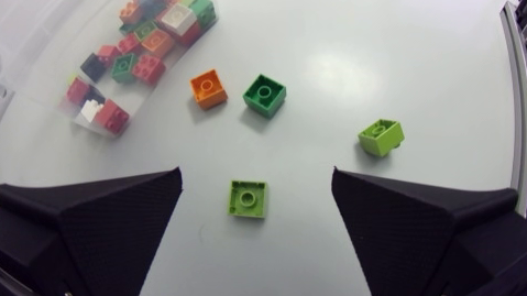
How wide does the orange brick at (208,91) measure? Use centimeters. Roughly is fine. Roughly 3 cm.
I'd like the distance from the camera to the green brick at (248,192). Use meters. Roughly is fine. Somewhere near 0.21 m.
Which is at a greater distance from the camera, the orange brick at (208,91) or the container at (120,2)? Looks like the orange brick.
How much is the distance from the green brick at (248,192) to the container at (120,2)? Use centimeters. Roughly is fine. Roughly 20 cm in a straight line.
